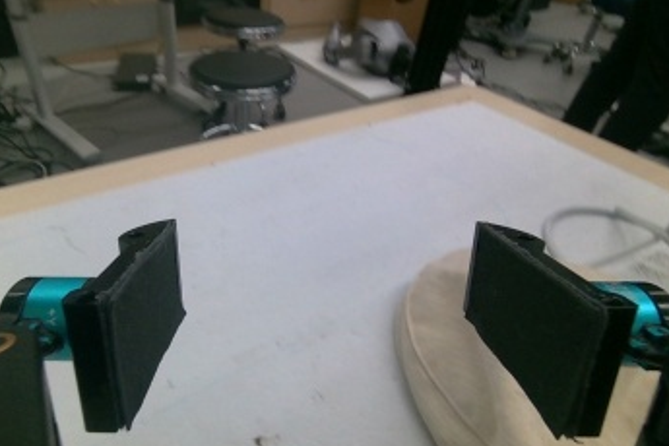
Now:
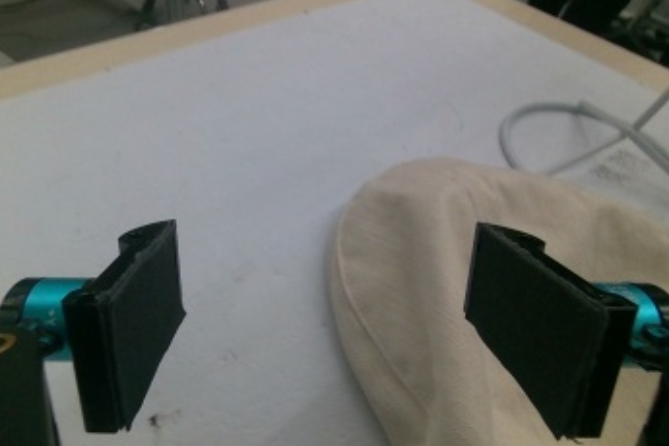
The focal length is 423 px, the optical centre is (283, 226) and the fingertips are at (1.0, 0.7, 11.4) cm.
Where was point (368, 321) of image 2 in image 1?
[435, 374]
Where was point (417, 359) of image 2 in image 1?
[479, 403]
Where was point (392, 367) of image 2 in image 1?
[457, 411]
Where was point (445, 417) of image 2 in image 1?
out of view
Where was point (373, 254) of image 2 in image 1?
[437, 320]
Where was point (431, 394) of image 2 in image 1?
[493, 431]
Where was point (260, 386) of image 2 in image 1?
[343, 423]
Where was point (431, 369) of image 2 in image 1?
[491, 409]
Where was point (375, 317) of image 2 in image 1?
[440, 370]
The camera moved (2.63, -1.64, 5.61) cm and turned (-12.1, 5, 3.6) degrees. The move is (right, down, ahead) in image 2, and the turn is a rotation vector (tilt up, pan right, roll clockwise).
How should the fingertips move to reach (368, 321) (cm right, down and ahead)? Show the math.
In image 1: (435, 374)
Lens distortion: small
Corrected for the turn = (435, 374) rotated by (12.1, -5, -3.6) degrees = (394, 269)
Shift in y = 269 - 321 = -52 px
Pixels from centre = 269 - 226 = 43 px
Depth = (focal length * move down - pixels from centre * move ahead) / shift = (423 * (-1.64) - 43 * 5.61) / (-52) = (-693.72 - 241.23) / (-52) = -934.95 / (-52) = 18.0 cm
Right of the camera = (x - centre x) * depth / focal length = (368 - 283) * 18.0 / 423 = 3.6 cm
Down from the camera = (y - centre y) * depth / focal length = (321 - 226) * 18.0 / 423 = 4.0 cm
From the fingertips = (right, down, depth) - fingertips = (3.6, 4.0, 18.0) - (1.0, 0.7, 11.4) = (2.6, 3.3, 6.6) cm
Between the fingers? no
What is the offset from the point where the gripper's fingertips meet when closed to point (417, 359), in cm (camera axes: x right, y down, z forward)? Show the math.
In image 1: (479, 403)
Lens distortion: small
Corrected for the turn = (479, 403) rotated by (12.1, -5, -3.6) degrees = (433, 291)
Shift in y = 291 - 359 = -68 px
Pixels from centre = 291 - 226 = 65 px
Depth = (focal length * move down - pixels from centre * move ahead) / shift = (423 * (-1.64) - 65 * 5.61) / (-68) = (-693.72 - 364.65) / (-68) = -1058.37 / (-68) = 15.6 cm
Right of the camera = (x - centre x) * depth / focal length = (417 - 283) * 15.6 / 423 = 4.9 cm
Down from the camera = (y - centre y) * depth / focal length = (359 - 226) * 15.6 / 423 = 4.9 cm
From the fingertips = (right, down, depth) - fingertips = (4.9, 4.9, 15.6) - (1.0, 0.7, 11.4) = (3.9, 4.2, 4.2) cm
Between the fingers? no
